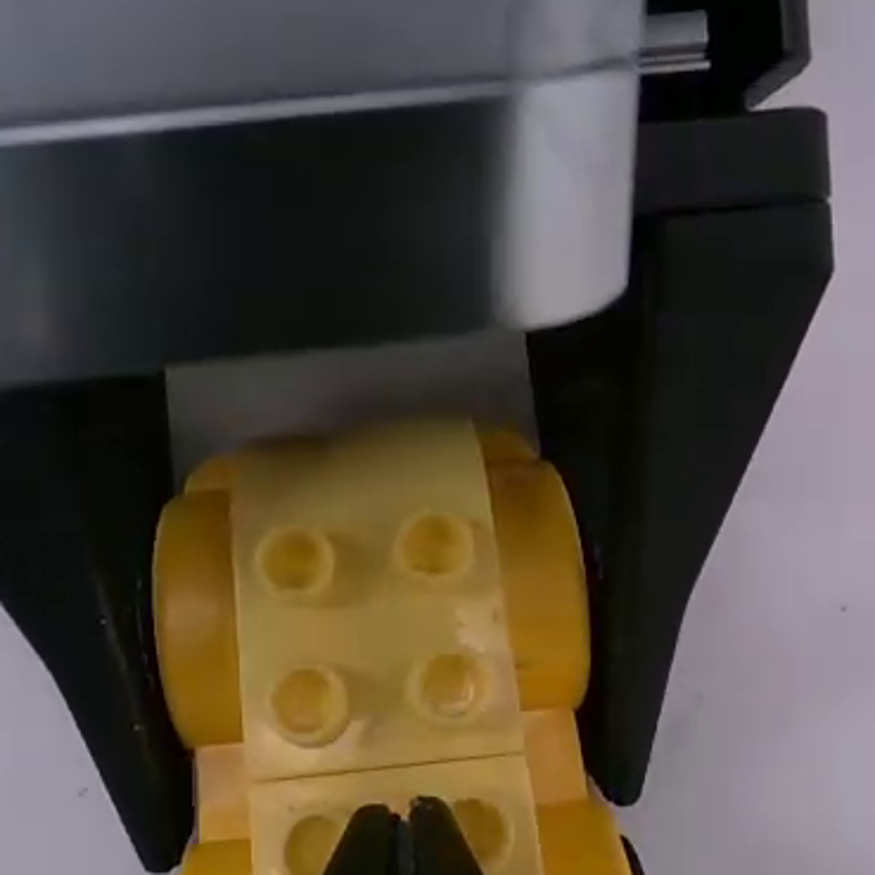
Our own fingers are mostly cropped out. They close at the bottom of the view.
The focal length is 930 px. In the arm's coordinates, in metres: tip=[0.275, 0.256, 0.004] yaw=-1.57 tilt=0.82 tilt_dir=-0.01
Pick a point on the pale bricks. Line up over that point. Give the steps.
Pale bricks: pixel (371, 643)
Going straight down, the gripper lands at: (401, 859)
Offset right in the image ~ -0.003 m
Offset up in the image ~ 0.022 m
Image right, in the arm's axes = (cos(yaw), sin(yaw)) = (cos(-1.57), sin(-1.57)) = (0.001, -1.000)
Image up, in the arm's axes = (-sin(yaw), cos(yaw)) = (1.000, 0.001)
Move = offset right * image right + offset up * image up = -0.003 * (0.001, -1.000) + 0.022 * (1.000, 0.001) = (0.022, 0.003) m
New position = tip + move = (0.275, 0.256) + (0.022, 0.003) = (0.297, 0.259) m
Distance to move = sqrt(0.022**2 + 0.003**2) = 0.022 m
Lined up before moving (within 0.02 m)? 0.022 >= 0.02, so no
